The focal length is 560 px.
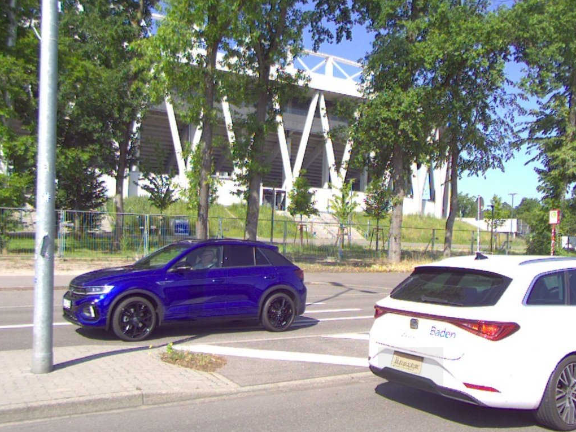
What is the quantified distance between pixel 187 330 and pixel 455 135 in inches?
950

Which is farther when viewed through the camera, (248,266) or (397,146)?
(397,146)

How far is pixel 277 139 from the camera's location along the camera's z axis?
256 ft

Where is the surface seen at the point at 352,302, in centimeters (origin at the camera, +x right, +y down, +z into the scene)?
(50, 65, 431)

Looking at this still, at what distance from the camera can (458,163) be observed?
30914mm

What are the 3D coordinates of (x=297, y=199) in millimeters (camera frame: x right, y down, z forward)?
(667, -1105, 40477)

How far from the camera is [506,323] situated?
175 inches

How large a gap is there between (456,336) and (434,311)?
0.24m

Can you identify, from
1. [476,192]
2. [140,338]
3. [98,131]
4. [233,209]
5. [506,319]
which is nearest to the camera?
[506,319]

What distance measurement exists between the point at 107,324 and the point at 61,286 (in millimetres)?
6361

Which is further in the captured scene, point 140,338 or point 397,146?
point 397,146

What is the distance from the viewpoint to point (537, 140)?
32771 mm

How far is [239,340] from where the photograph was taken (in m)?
8.11

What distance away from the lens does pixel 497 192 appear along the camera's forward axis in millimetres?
56765

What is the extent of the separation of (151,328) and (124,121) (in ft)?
70.5

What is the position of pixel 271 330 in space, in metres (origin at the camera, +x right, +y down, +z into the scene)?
(-0.29, 1.89, 9.45)

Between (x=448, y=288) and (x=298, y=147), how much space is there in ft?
248

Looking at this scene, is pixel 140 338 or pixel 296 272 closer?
pixel 140 338

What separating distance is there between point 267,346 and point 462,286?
157 inches

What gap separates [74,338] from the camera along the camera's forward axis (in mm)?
8026

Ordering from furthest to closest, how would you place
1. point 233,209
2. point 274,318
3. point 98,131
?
point 233,209 → point 98,131 → point 274,318

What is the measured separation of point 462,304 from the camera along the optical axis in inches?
170

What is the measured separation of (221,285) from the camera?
9021 millimetres
